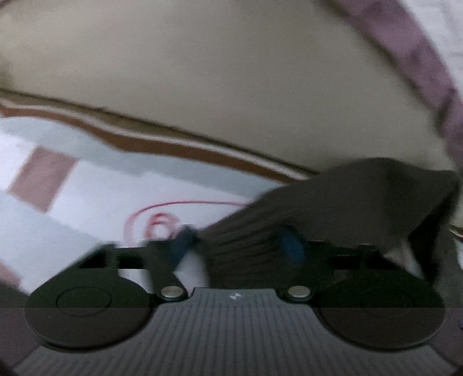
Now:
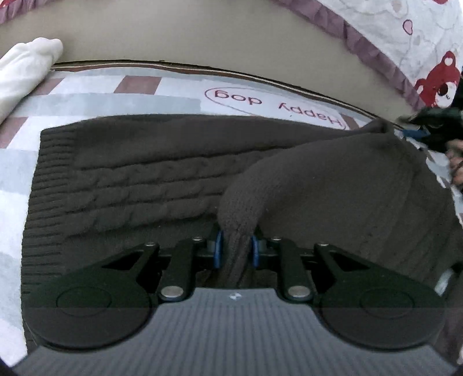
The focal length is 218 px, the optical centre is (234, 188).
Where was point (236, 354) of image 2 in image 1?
on the gripper
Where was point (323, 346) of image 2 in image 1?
on the gripper
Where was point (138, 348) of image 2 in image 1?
on the gripper
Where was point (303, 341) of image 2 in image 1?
on the gripper
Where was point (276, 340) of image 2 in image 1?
on the gripper
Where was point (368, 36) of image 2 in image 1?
out of view
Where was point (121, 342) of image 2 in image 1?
on the gripper
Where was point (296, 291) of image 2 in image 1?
on the gripper
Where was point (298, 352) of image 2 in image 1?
on the gripper
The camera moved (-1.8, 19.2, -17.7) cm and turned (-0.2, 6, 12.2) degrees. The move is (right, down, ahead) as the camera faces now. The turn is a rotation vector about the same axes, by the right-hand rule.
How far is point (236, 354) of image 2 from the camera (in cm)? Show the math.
In image 1: it moves with the camera, so can't triangulate
Estimated depth ~ 4.1 cm
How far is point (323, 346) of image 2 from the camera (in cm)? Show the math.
In image 1: it moves with the camera, so can't triangulate
Estimated depth ~ 4.1 cm
